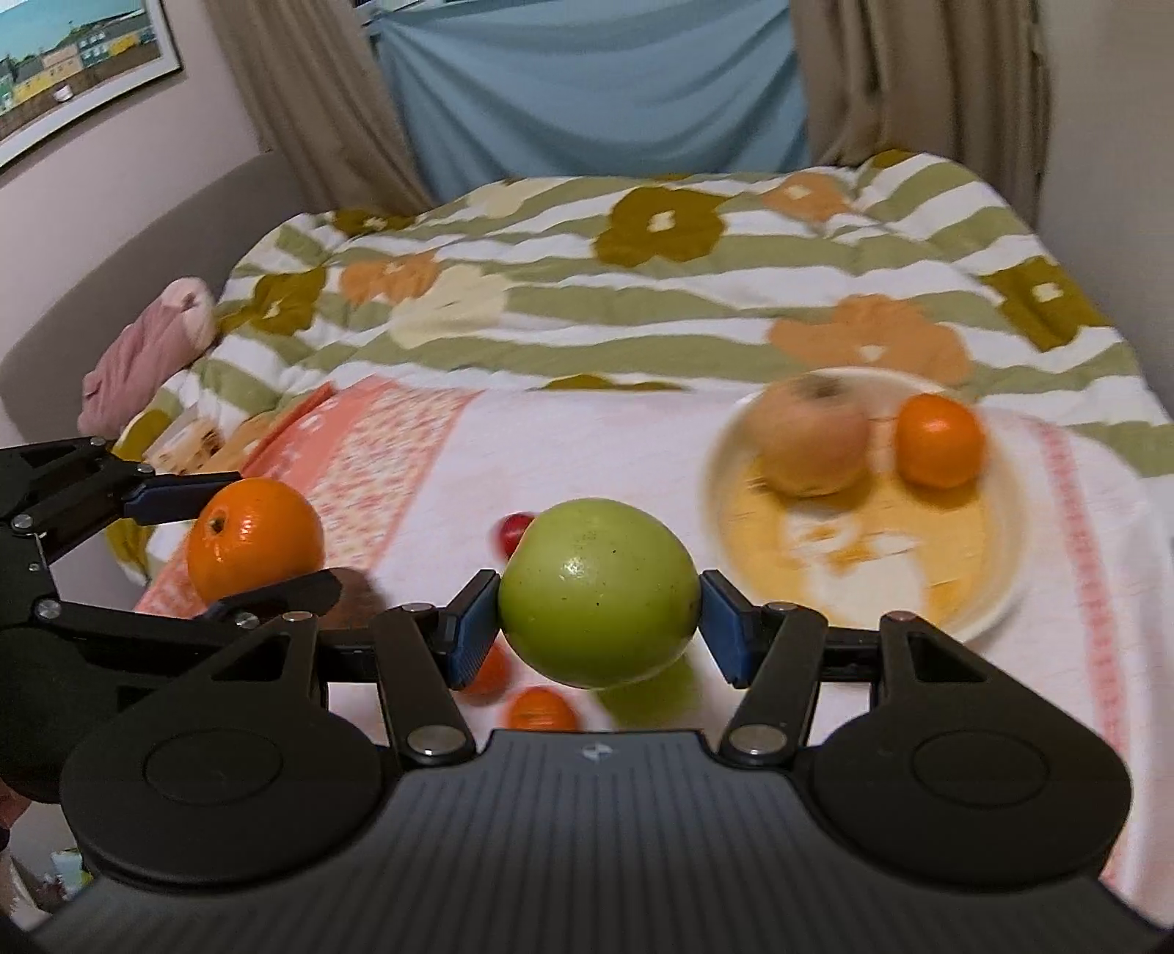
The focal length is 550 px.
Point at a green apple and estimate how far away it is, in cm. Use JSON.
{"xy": [601, 591], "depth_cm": 11.8}
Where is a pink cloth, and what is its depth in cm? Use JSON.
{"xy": [173, 332], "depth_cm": 83.1}
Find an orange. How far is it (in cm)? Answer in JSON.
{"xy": [258, 534], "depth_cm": 15.6}
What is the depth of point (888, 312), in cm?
66.7
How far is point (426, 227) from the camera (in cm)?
125.7
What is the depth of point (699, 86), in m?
1.163
